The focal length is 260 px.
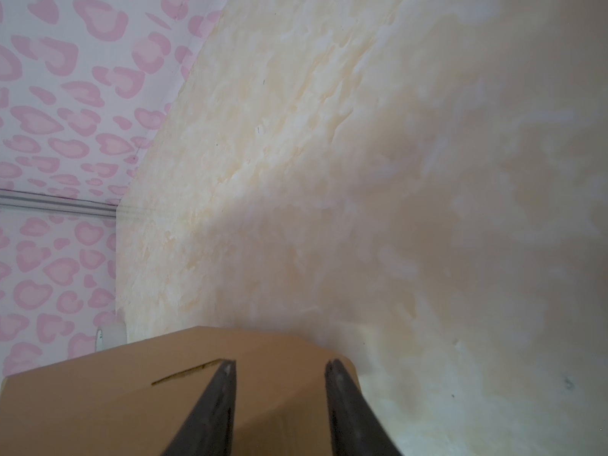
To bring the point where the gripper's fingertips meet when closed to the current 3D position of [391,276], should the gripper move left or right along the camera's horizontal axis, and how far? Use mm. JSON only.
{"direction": "right", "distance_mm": 64}

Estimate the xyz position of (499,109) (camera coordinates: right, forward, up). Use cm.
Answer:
(9.7, 13.9, 5.6)

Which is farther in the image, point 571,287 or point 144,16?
point 144,16

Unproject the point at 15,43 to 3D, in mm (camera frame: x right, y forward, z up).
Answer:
(-430, 338, 258)

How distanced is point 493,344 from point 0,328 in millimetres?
893

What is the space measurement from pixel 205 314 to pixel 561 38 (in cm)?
35.3

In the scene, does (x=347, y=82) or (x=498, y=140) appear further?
(x=347, y=82)

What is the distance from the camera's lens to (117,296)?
616 mm

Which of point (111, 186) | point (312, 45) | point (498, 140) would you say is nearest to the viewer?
point (498, 140)

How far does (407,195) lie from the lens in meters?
0.16

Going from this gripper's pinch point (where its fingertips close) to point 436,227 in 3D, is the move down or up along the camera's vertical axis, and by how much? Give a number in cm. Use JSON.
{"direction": "up", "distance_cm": 5.1}

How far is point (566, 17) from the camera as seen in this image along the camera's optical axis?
12.6 centimetres

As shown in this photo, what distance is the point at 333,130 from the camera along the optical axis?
205 millimetres

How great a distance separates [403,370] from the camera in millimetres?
157

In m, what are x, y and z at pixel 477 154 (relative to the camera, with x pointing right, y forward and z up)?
(0.089, 0.143, 0.036)

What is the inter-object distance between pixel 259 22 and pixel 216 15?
14.3cm

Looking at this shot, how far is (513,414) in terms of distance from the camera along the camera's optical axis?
126 millimetres

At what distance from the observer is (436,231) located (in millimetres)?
152

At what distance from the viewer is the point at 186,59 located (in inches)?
16.63

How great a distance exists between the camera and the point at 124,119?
49.6 centimetres

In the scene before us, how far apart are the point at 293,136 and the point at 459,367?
19.6 centimetres

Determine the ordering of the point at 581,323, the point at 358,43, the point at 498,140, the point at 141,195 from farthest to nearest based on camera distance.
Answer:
the point at 141,195 > the point at 358,43 > the point at 498,140 > the point at 581,323

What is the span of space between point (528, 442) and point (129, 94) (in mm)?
634

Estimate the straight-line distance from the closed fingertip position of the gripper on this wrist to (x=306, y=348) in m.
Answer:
0.10

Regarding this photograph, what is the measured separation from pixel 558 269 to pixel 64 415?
244 mm

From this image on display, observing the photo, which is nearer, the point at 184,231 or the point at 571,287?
the point at 571,287

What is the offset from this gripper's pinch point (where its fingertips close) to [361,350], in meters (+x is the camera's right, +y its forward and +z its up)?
(0.048, 0.081, -0.026)
